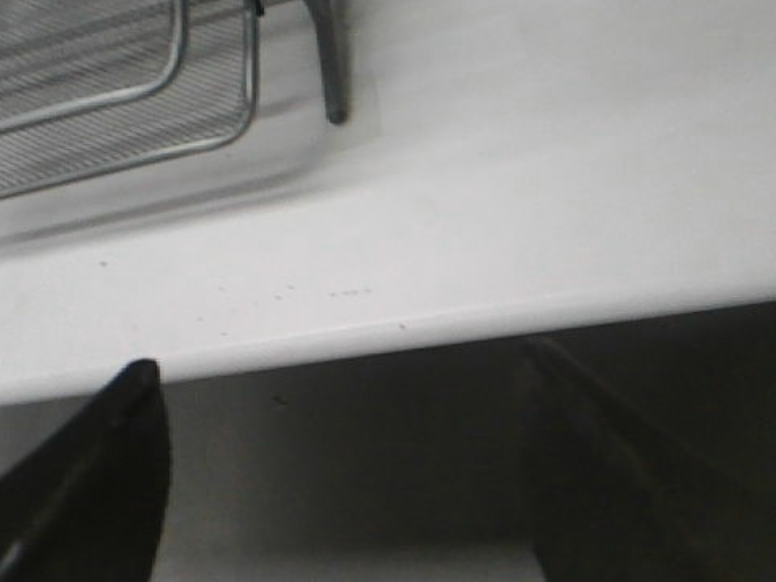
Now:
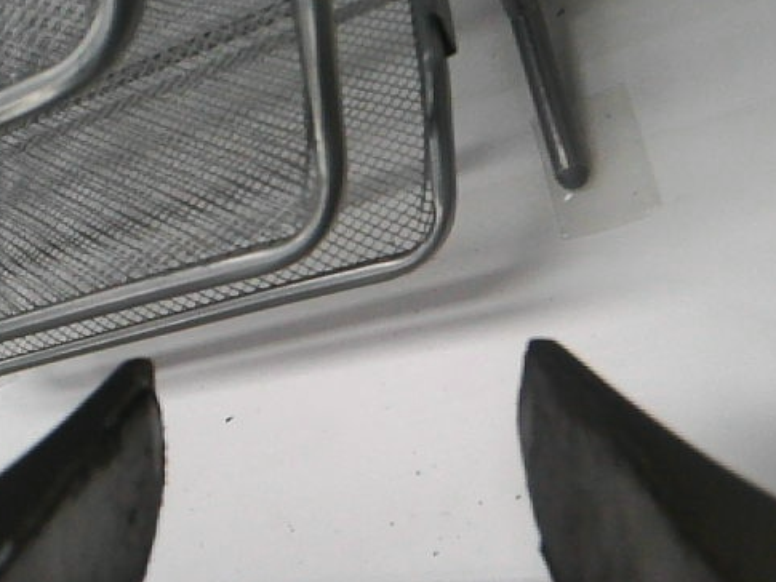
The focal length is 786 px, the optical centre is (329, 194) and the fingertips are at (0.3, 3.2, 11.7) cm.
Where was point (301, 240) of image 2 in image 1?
[159, 81]
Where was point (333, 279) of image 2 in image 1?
[181, 149]
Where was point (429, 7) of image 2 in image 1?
out of view
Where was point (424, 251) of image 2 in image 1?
[236, 131]
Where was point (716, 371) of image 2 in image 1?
[393, 225]
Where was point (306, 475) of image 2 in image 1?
[150, 295]
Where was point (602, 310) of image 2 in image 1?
[341, 193]
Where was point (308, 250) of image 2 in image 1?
[163, 87]
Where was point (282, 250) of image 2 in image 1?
[146, 87]
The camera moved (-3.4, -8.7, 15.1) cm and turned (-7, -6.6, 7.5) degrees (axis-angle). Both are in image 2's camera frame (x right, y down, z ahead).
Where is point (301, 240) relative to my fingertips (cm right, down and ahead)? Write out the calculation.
In image 1: (159, 81)
Lens distortion: small
Corrected for the turn = (159, 81) rotated by (7, 6.6, -7.5) degrees = (229, 2)
Disparity in y = 2 - 240 = -238 px
Pixels from centre = 2 - 194 = -192 px
Depth = (focal length · move down - pixels from centre · move ahead) / disparity = (786 · (-8.7) - (-192) · 15.1) / (-238) = (-6838.2 - (-2899.2)) / (-238) = -3939 / (-238) = 16.6 cm
Right of the camera = (x - centre x) · depth / focal length = (301 - 329) · 16.6 / 786 = -0.6 cm
Down from the camera = (y - centre y) · depth / focal length = (240 - 194) · 16.6 / 786 = 1.0 cm
From the fingertips = (right, down, depth) - fingertips = (-0.6, 1.0, 16.6) - (0.3, 3.2, 11.7) = (-0.9, -2.2, 4.9) cm
Between the fingers? no
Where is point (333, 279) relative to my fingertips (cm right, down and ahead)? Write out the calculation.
In image 1: (181, 149)
Lens distortion: small
Corrected for the turn = (181, 149) rotated by (7, 6.6, -7.5) degrees = (261, 67)
Disparity in y = 67 - 279 = -212 px
Pixels from centre = 67 - 194 = -127 px
Depth = (focal length · move down - pixels from centre · move ahead) / disparity = (786 · (-8.7) - (-127) · 15.1) / (-212) = (-6838.2 - (-1917.7)) / (-212) = -4920.5 / (-212) = 23.2 cm
Right of the camera = (x - centre x) · depth / focal length = (333 - 329) · 23.2 / 786 = 0.1 cm
Down from the camera = (y - centre y) · depth / focal length = (279 - 194) · 23.2 / 786 = 2.5 cm
From the fingertips = (right, down, depth) - fingertips = (0.1, 2.5, 23.2) - (0.3, 3.2, 11.7) = (-0.2, -0.7, 11.5) cm
Between the fingers? no
